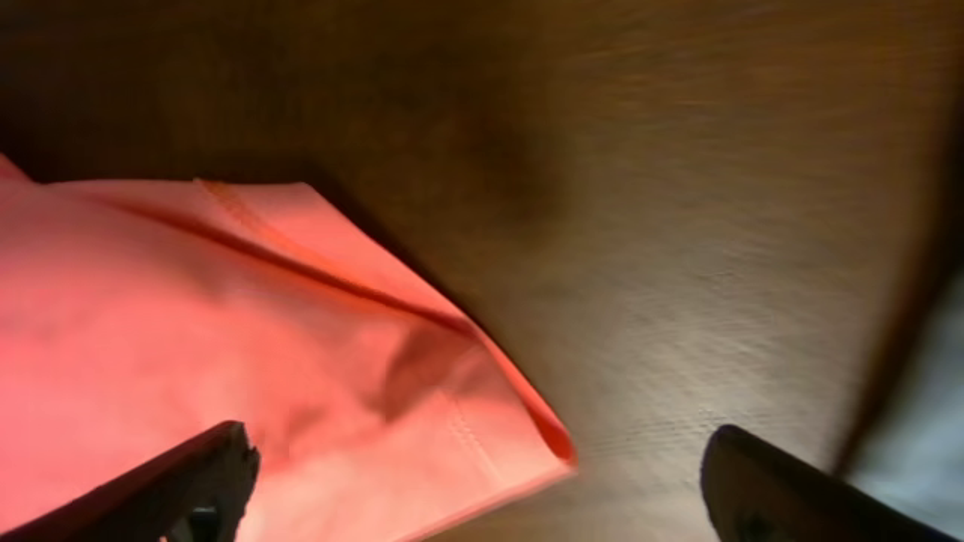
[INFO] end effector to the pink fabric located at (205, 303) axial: 47 mm
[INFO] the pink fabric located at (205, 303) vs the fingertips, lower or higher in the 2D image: higher
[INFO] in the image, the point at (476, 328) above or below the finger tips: above
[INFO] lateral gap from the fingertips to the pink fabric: left by 76 mm
